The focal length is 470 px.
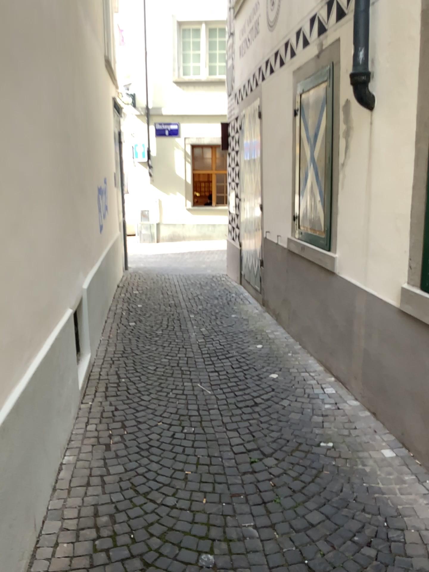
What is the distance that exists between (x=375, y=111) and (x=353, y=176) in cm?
55

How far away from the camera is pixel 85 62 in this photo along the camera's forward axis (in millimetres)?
4707

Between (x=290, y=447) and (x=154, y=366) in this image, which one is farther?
(x=154, y=366)

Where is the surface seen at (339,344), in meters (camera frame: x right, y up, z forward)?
(1.05, -0.54, 3.95)

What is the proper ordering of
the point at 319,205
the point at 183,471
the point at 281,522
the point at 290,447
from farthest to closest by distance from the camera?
the point at 319,205 → the point at 290,447 → the point at 183,471 → the point at 281,522

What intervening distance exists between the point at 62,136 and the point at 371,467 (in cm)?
284

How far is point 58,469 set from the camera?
105 inches

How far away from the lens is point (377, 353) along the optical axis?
10.7 feet

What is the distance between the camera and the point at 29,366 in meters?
2.07

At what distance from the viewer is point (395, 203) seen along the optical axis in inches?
116

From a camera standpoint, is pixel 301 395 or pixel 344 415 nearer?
pixel 344 415

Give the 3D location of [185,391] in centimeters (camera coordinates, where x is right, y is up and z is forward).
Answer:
(-23, -92, 391)

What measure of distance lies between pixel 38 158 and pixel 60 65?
106 centimetres

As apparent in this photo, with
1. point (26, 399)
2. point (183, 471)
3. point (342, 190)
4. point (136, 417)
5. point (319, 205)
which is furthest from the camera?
point (319, 205)

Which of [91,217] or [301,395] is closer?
[301,395]

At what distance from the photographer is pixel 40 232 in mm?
2459

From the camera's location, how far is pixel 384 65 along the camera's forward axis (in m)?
2.93

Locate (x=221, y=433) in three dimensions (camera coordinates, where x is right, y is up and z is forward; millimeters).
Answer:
(52, -1050, 3227)

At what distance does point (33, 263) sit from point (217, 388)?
7.01ft

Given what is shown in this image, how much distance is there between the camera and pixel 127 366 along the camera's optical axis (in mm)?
4379

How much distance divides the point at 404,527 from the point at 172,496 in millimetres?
1171

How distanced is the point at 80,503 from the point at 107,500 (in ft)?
0.44

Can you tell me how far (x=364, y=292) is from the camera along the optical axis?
11.2 feet
